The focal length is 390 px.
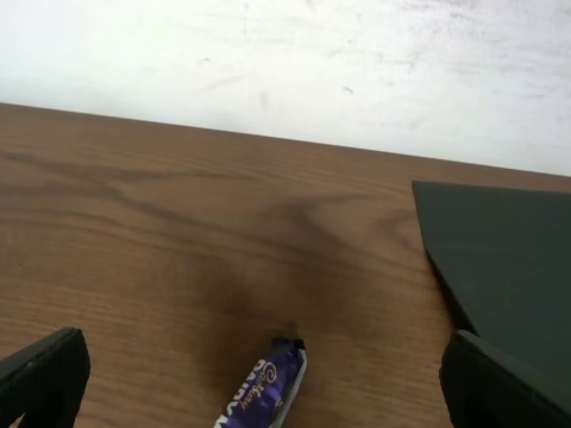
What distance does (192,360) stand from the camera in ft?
0.909

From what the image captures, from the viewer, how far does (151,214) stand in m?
0.352

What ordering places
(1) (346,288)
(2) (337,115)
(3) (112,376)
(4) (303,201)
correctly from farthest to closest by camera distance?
1. (2) (337,115)
2. (4) (303,201)
3. (1) (346,288)
4. (3) (112,376)

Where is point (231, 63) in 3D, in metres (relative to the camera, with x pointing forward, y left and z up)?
(0.403, 0.057, 0.158)

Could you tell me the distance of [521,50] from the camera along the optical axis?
365 millimetres

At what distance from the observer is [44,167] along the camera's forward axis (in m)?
0.376

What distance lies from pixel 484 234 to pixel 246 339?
0.238m

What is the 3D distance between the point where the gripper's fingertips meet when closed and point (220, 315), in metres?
0.214

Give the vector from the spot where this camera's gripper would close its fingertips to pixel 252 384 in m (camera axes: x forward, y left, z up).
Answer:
(0.153, 0.015, -0.076)

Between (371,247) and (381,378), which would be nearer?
(381,378)

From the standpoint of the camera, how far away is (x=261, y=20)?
0.367 meters

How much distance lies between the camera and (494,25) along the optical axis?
13.85 inches

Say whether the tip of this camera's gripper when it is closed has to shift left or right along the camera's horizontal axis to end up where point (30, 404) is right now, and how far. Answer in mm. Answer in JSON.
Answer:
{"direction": "left", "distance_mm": 43}

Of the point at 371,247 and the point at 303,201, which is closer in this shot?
the point at 371,247

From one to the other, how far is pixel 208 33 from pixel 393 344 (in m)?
0.332

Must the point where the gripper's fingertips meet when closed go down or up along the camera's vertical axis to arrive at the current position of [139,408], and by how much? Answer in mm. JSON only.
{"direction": "down", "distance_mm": 99}

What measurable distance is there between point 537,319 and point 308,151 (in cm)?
25.3

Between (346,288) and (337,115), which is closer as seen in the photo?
(346,288)

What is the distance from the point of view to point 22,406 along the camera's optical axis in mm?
69

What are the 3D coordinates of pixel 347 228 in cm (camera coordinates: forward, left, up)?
(36.0, -5.7, -1.4)

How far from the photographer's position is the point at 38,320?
28.4 cm

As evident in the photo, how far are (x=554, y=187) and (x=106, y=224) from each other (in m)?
0.449

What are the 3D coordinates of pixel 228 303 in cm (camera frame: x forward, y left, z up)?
(30.6, 4.6, -7.2)

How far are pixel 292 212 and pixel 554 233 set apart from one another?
24.6 cm

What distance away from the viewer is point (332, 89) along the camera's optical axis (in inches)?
16.28

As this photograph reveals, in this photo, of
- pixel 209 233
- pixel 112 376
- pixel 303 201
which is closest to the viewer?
pixel 112 376

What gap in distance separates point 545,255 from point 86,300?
0.396 meters
